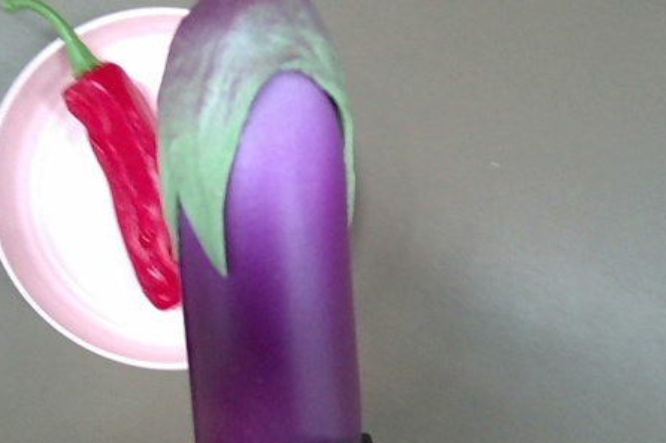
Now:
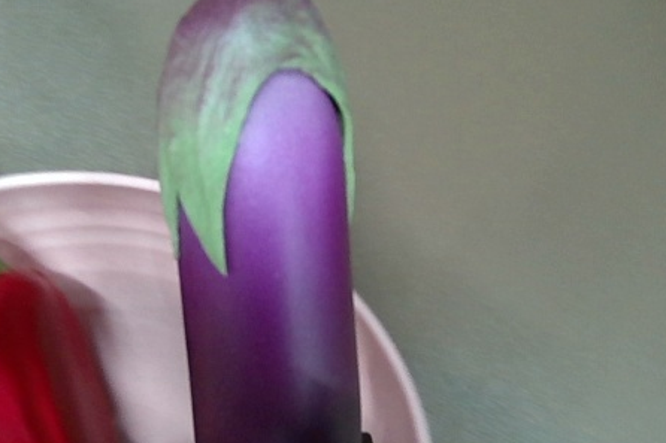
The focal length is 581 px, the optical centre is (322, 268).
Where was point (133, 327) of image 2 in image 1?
hidden
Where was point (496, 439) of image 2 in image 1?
[391, 131]
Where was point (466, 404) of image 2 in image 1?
[367, 114]
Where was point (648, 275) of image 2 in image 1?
[468, 16]
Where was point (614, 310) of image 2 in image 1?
[449, 42]
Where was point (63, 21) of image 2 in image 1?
out of view
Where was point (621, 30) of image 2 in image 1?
out of view
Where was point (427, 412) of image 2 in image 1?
hidden
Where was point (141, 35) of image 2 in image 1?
out of view
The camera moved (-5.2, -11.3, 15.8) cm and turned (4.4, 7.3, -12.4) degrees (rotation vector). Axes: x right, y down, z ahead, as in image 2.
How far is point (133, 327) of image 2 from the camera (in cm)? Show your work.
Match in image 1: hidden, so can't triangulate
Depth by eye: about 17.3 cm
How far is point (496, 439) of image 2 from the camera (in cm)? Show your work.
Match in image 1: (391, 131)
Lens distortion: small
Corrected for the turn = (391, 131) rotated by (-4.4, -7.3, 12.4) degrees = (339, 188)
Parallax in y = 188 - 439 = -251 px
Pixels from centre = 188 - 268 = -80 px
Depth = (focal length * move down - pixels from centre * move ahead) / parallax = (581 * (-11.3) - (-80) * 15.8) / (-251) = (-6565.3 - (-1264)) / (-251) = -5301.3 / (-251) = 21.1 cm
